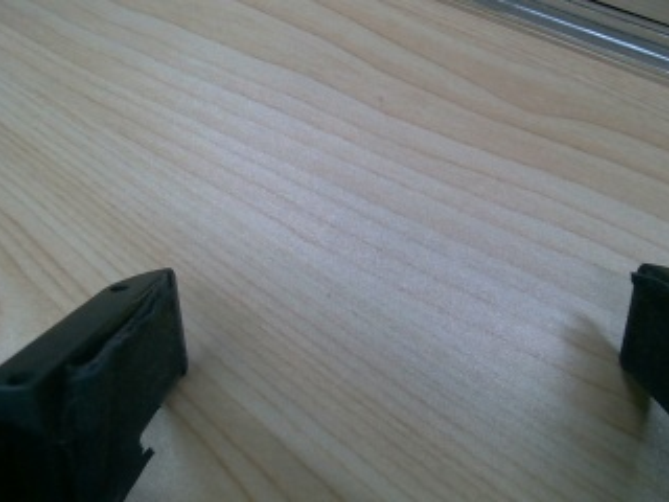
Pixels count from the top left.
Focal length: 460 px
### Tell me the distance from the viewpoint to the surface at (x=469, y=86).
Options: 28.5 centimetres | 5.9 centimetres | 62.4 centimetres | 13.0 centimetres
13.0 centimetres

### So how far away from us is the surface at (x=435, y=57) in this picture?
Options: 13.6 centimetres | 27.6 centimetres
13.6 centimetres

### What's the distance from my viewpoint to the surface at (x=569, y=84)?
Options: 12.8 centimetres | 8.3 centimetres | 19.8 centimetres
12.8 centimetres

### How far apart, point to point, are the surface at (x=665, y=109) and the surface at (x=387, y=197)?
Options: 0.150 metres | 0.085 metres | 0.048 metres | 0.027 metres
0.085 metres

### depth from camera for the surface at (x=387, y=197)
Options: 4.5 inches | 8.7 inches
4.5 inches

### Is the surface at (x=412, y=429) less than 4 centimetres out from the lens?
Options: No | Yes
No

